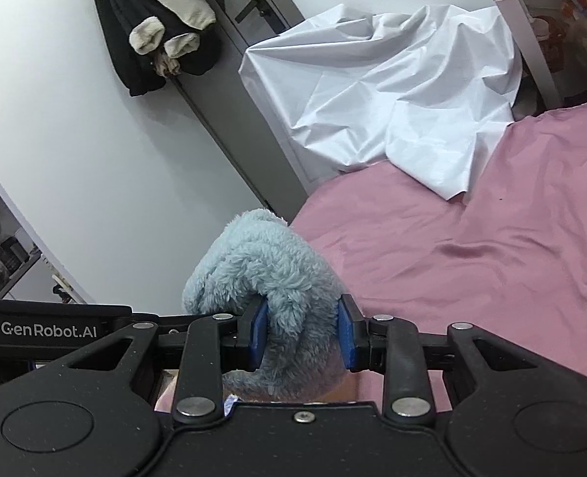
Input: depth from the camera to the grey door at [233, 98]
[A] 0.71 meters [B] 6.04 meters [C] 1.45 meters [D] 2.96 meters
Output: C
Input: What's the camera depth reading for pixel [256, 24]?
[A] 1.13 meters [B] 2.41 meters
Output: A
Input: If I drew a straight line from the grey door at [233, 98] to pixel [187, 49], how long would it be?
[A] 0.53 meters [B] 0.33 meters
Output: B
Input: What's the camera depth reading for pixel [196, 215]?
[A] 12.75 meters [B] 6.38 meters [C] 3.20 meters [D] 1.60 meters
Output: D
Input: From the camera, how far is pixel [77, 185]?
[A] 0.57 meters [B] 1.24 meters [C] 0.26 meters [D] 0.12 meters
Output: B
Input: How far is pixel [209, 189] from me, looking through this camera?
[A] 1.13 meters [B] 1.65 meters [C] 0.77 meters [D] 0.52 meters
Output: B
